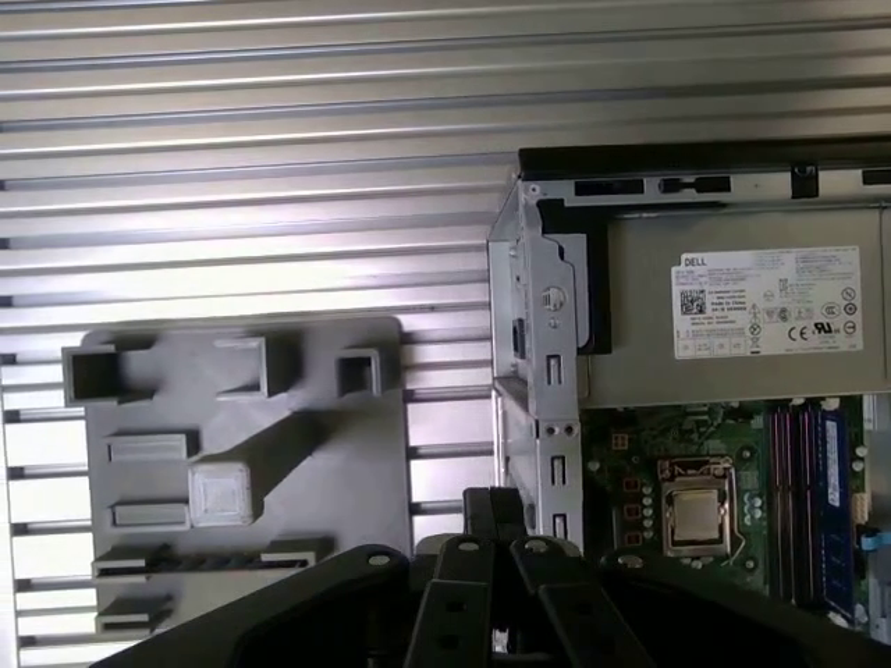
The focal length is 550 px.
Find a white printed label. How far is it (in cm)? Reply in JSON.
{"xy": [765, 302], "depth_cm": 22.1}
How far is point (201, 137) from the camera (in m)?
0.38
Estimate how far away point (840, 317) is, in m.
0.22
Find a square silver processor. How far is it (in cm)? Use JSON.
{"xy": [691, 512], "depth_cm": 36.1}
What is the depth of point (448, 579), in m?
0.10
